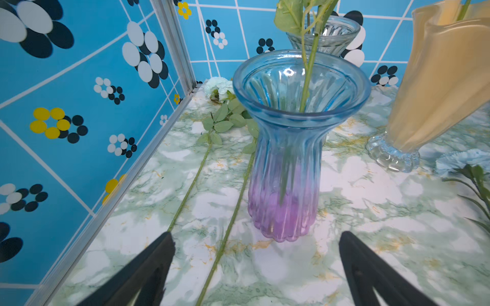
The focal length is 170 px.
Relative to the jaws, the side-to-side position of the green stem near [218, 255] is 5.0 cm left.
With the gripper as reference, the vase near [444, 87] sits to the right.
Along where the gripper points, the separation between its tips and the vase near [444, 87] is 15.9 cm.
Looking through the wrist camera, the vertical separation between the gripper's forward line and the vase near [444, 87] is 5.0 cm up.
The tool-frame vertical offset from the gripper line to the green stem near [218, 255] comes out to 16.0 cm down.
